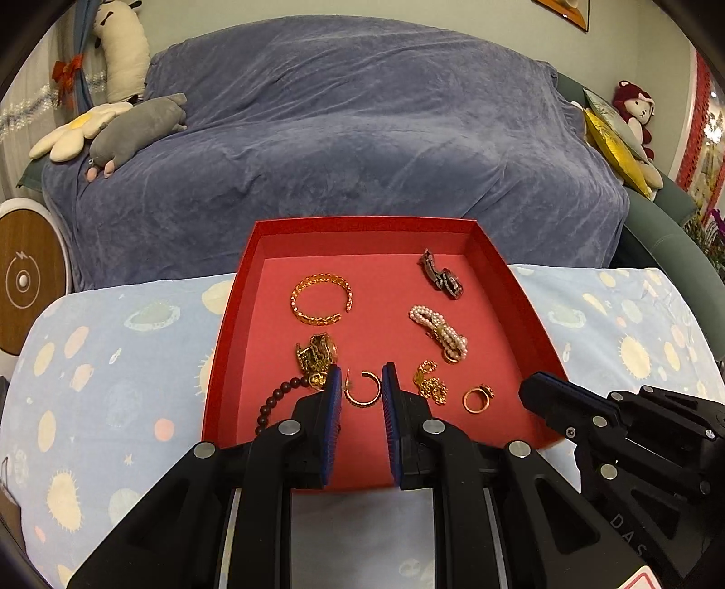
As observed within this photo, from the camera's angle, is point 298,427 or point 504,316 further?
point 504,316

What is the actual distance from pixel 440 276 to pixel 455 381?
0.112 meters

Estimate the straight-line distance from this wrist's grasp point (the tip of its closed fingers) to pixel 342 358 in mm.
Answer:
95

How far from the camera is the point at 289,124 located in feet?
2.365

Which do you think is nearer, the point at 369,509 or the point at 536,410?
the point at 536,410

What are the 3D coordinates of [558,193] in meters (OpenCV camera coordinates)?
(0.630, -0.361, 0.696)

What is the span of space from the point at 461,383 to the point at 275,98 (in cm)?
108.2

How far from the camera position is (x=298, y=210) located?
2.214 feet

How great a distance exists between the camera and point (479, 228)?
28.3cm

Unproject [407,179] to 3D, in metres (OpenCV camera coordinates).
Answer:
(0.109, -0.318, 0.656)

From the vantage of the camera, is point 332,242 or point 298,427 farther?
point 332,242

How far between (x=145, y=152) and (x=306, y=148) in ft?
1.945

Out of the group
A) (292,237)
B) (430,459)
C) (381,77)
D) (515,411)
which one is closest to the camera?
(430,459)

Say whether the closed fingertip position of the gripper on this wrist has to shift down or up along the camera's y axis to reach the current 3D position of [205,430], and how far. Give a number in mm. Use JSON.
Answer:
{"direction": "down", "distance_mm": 36}

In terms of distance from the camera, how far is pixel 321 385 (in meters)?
0.203

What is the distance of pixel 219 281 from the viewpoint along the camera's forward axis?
0.274m

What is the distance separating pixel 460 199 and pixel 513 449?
2.417 feet

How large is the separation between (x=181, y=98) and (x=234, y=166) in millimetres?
622

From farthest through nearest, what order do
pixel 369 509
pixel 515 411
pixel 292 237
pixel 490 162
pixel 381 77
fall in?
pixel 381 77 > pixel 490 162 > pixel 292 237 > pixel 515 411 > pixel 369 509

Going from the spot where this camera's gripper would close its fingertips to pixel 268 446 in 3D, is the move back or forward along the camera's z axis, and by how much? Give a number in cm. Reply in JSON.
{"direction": "back", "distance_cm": 6.5}

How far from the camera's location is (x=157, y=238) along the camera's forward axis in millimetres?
647

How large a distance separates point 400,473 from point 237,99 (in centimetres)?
121.1

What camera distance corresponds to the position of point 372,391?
0.206m

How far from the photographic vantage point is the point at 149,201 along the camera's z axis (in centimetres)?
58.1

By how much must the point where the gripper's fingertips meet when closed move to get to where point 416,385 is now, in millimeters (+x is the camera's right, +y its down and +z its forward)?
(41, 29, 80)

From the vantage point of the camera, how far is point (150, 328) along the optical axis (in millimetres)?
225

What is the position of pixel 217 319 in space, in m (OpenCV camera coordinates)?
(-0.139, 0.014, 0.240)
